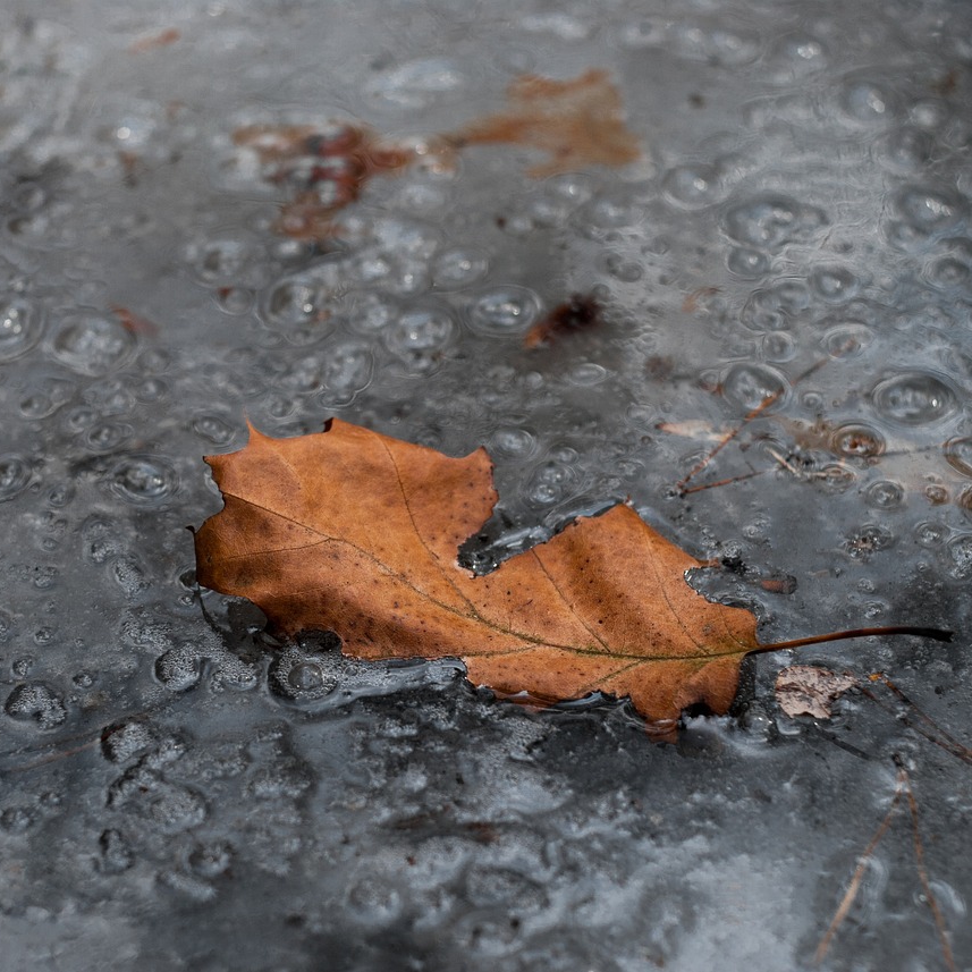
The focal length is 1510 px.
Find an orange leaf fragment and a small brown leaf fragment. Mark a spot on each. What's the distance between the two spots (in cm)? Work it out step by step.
Orange leaf fragment: at (417, 596), depth ≈ 30.4 cm
Small brown leaf fragment: at (559, 124), depth ≈ 40.9 cm
Offset in the image plane ≈ 12.9 cm
Depth offset = 40.9 - 30.4 = 10.5 cm
Distance = √(offset in the image plane² + depth offset²) = √(12.9² + 10.5²) = 16.6 cm
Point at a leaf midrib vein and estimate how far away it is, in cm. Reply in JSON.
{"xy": [455, 611], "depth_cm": 30.3}
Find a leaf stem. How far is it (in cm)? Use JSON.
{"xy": [859, 634], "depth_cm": 30.7}
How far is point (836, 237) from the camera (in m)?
0.38
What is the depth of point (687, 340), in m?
0.36
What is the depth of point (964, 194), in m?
0.39
